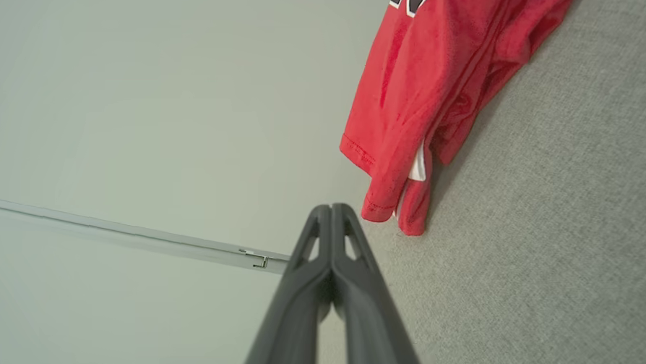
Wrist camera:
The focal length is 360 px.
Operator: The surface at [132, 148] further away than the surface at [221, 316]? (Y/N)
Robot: N
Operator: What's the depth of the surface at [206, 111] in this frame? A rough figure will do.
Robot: around 28 in
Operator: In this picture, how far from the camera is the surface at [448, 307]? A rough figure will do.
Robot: around 9 in
